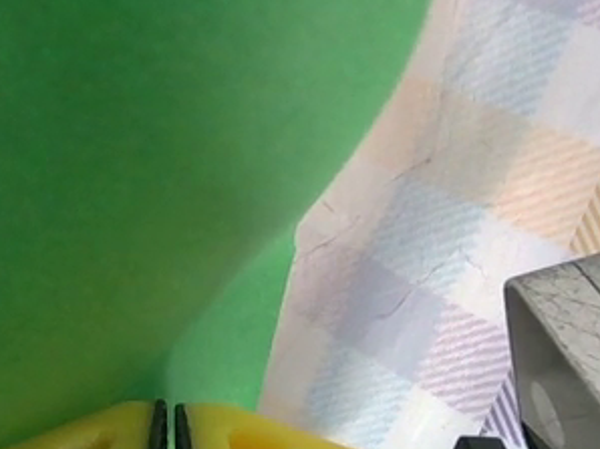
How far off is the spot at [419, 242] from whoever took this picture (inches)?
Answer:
8.5 in
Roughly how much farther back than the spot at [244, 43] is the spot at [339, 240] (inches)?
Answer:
3.4 in
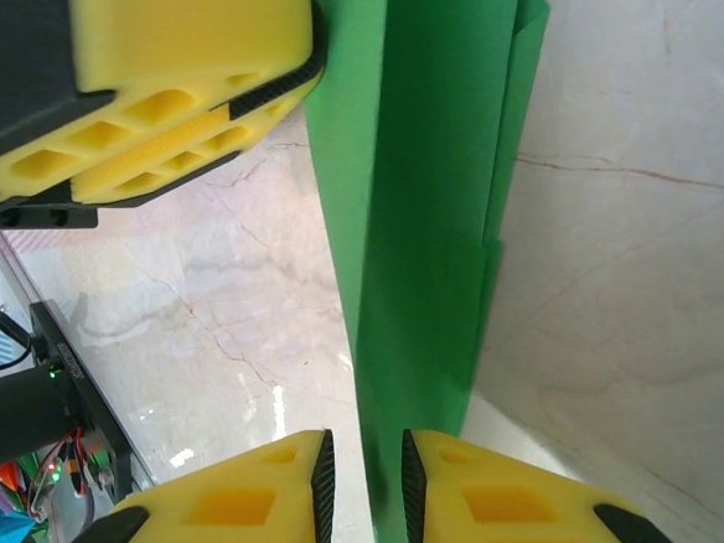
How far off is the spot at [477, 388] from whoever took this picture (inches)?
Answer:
4.1 in
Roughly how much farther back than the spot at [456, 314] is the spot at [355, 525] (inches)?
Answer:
2.0 in
